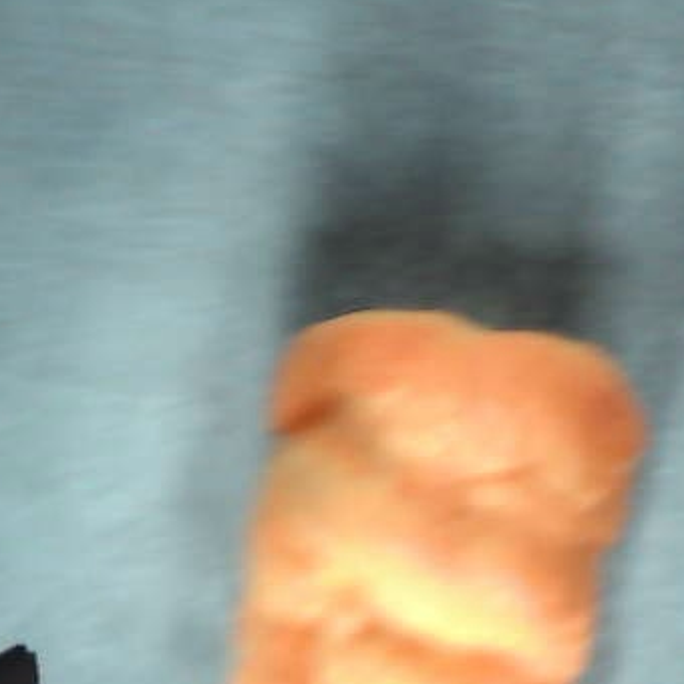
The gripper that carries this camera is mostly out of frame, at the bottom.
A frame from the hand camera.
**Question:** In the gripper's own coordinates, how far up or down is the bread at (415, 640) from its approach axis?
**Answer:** up 0.1 centimetres

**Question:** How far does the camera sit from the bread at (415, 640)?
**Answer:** 12.9 centimetres

